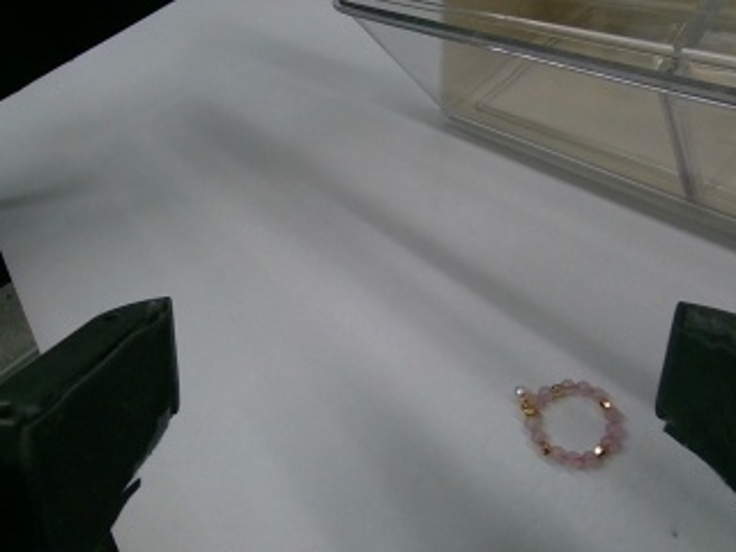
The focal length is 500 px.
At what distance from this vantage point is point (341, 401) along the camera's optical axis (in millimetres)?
180

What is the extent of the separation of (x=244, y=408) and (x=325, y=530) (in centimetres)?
5.7

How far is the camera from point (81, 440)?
0.202ft

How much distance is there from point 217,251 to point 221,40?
0.859ft

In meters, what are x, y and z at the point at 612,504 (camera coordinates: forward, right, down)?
(0.136, 0.067, 0.063)

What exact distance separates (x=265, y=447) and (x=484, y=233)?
0.120 m

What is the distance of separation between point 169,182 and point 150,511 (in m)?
0.198

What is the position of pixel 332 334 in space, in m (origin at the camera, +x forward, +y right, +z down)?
(0.200, -0.014, 0.023)

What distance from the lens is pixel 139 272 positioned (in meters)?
0.259

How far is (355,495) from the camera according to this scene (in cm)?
15.8

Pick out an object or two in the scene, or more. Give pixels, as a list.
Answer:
- bead ring (566, 422)

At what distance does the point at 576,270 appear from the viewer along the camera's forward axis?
0.186 metres

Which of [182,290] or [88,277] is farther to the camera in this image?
[88,277]

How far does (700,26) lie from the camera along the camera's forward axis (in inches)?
9.34

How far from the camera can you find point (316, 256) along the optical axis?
22.9 centimetres

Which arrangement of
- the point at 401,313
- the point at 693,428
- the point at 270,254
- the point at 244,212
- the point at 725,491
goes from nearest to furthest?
the point at 693,428 → the point at 725,491 → the point at 401,313 → the point at 270,254 → the point at 244,212

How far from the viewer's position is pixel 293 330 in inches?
8.13
